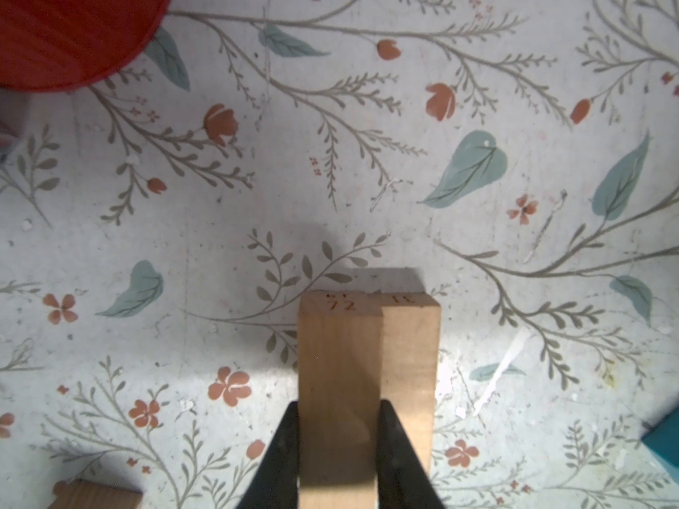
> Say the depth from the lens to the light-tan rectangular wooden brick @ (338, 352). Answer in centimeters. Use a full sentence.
The distance between the lens and the light-tan rectangular wooden brick @ (338, 352) is 8.3 centimeters.
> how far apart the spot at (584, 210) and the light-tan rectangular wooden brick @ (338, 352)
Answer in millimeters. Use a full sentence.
A string stretched from the spot at (584, 210) to the light-tan rectangular wooden brick @ (338, 352) would measure 109 millimeters.
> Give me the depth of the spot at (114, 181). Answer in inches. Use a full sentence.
From where the picture was taken, the spot at (114, 181) is about 3.9 inches away.
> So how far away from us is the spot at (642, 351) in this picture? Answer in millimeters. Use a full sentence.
The range from the camera to the spot at (642, 351) is 124 millimeters.
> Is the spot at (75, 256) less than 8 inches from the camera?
yes
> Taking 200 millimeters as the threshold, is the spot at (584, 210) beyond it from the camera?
no
